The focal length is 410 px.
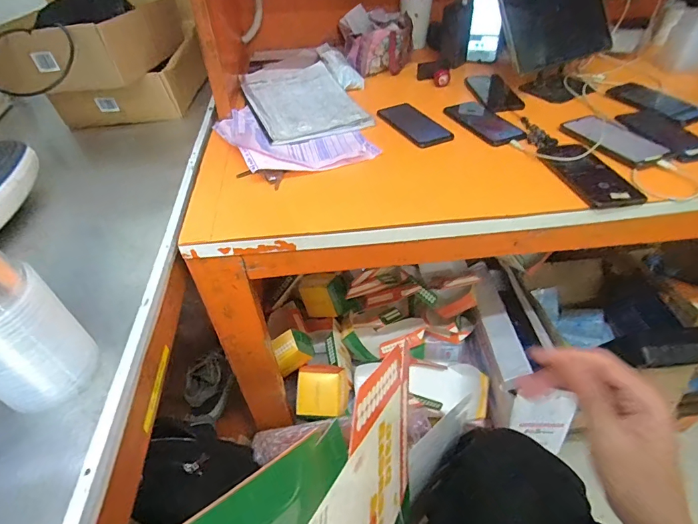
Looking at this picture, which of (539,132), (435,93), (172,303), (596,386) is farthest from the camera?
(435,93)

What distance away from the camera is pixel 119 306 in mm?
499

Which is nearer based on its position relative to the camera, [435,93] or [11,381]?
[11,381]

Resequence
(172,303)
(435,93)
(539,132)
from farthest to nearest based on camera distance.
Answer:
(435,93), (539,132), (172,303)

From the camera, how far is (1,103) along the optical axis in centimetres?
89.4

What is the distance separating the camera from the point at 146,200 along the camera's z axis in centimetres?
63.3

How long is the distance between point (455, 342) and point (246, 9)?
1033mm

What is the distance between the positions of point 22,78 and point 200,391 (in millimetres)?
811

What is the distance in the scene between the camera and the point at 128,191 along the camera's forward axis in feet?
2.13

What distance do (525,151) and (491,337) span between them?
1.561 feet

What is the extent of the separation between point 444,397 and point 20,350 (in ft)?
2.89

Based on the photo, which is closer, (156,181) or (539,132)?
(156,181)

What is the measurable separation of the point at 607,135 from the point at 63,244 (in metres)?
0.87

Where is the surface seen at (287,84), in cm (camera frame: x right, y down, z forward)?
(-14.0, -40.1, 92.3)

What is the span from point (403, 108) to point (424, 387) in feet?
2.12

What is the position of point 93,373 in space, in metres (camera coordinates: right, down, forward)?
(-0.266, 0.115, 0.421)

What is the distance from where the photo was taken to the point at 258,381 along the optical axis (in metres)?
0.76

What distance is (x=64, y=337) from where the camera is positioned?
400mm

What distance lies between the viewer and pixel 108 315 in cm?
48.7

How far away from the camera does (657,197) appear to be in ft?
1.96

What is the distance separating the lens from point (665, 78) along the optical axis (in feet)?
3.06

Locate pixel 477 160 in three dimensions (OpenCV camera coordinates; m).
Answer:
(0.236, -0.187, 0.763)

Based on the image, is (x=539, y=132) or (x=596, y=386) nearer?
(x=596, y=386)
